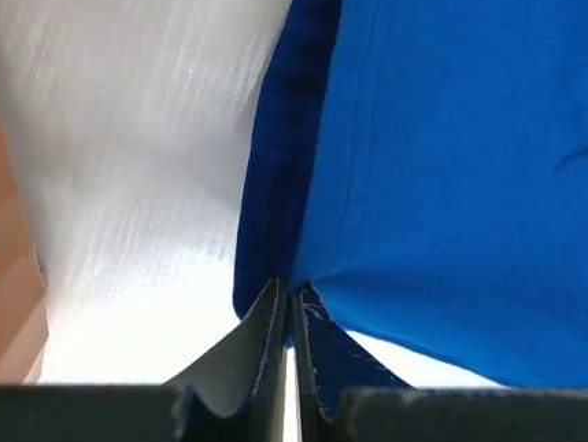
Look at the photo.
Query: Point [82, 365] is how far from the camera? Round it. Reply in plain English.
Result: The camera is 21 cm from point [82, 365].
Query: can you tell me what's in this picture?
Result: a dark gripper reaches in from the bottom edge to the corner of a blue cloth on a pale surface, with something tan or brown at the left edge.
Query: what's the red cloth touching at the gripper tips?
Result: the cloth is blue, not red, and its corner is at the gripper tips
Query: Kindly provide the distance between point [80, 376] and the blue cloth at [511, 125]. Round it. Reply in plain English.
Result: About 19 cm.
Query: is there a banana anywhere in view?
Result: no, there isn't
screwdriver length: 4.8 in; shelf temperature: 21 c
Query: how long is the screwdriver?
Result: 4.8 in
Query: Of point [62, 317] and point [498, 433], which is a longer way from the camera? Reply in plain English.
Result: Point [62, 317], I'd say.
